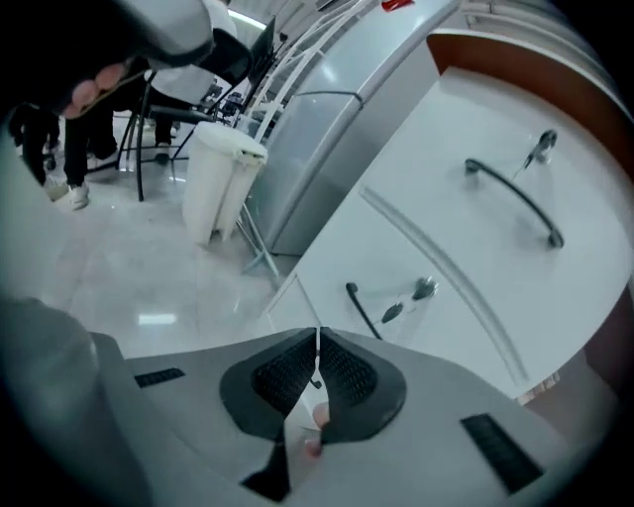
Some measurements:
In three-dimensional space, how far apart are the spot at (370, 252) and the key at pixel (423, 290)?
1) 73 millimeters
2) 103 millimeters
1) 73 millimeters
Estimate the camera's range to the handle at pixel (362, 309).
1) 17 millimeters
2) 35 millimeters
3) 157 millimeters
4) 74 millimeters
3) 157 millimeters
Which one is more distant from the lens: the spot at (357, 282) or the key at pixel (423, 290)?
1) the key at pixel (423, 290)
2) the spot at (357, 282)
2) the spot at (357, 282)
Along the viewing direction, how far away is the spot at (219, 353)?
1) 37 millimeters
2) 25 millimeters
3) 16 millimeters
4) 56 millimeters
4) 56 millimeters
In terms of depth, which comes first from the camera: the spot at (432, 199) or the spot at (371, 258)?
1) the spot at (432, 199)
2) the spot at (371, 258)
1) the spot at (432, 199)
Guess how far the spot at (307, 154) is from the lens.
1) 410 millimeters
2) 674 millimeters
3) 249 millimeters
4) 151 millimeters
1) 410 millimeters
